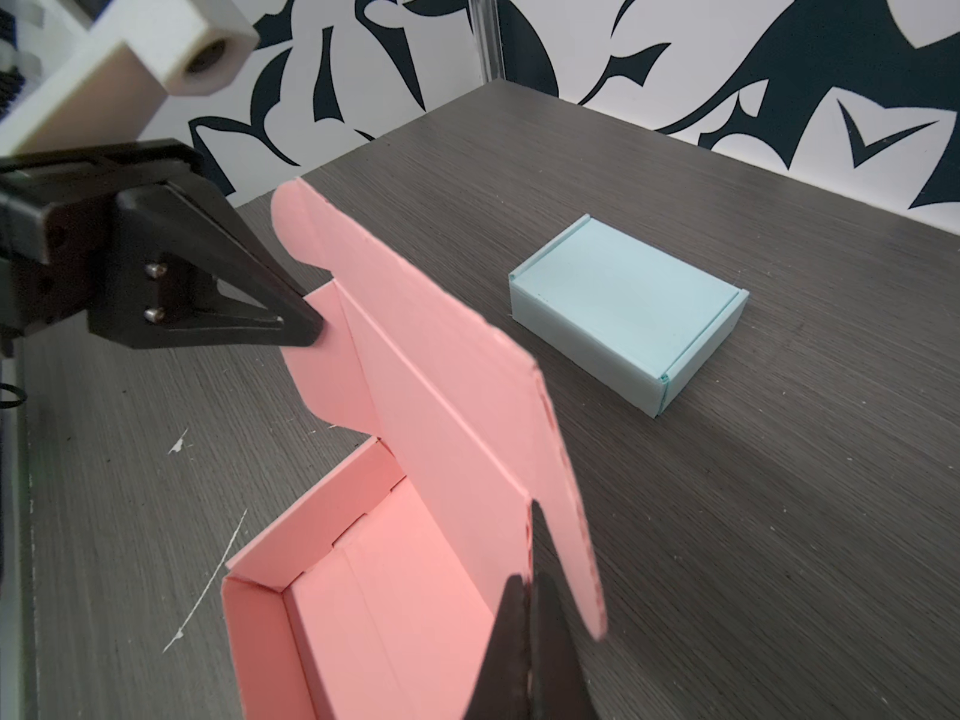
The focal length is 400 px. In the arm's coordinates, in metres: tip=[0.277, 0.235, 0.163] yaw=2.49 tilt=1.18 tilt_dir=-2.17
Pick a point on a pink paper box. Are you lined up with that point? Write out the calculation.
Pink paper box: pixel (361, 591)
Where the gripper would land, going straight down: (560, 671)
Offset right in the picture ≈ -0.114 m
Offset up in the picture ≈ 0.037 m
Picture right, in the arm's axes = (cos(yaw), sin(yaw)) = (cos(2.49), sin(2.49)) = (-0.795, 0.606)
Picture up, in the arm's axes = (-sin(yaw), cos(yaw)) = (-0.606, -0.795)
Move = offset right × picture right + offset up × picture up = -0.114 × (-0.795, 0.606) + 0.037 × (-0.606, -0.795) = (0.068, -0.098) m
New position = tip + move = (0.277, 0.235) + (0.068, -0.098) = (0.345, 0.137) m
Distance to move = √(0.068² + (-0.098)²) = 0.119 m
Lined up (within 0.02 m)? 0.119 ≥ 0.02, so no
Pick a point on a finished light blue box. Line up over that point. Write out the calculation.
Finished light blue box: pixel (617, 303)
Where the gripper would land, going straight down: (560, 671)
Offset right in the picture ≈ 0.056 m
Offset up in the picture ≈ 0.204 m
Picture right, in the arm's axes = (cos(yaw), sin(yaw)) = (cos(2.49), sin(2.49)) = (-0.795, 0.606)
Picture up, in the arm's axes = (-sin(yaw), cos(yaw)) = (-0.606, -0.795)
Move = offset right × picture right + offset up × picture up = 0.056 × (-0.795, 0.606) + 0.204 × (-0.606, -0.795) = (-0.168, -0.128) m
New position = tip + move = (0.277, 0.235) + (-0.168, -0.128) = (0.109, 0.107) m
Distance to move = √((-0.168)² + (-0.128)²) = 0.211 m
Lined up to begin with (within 0.02 m)? 0.211 ≥ 0.02, so no
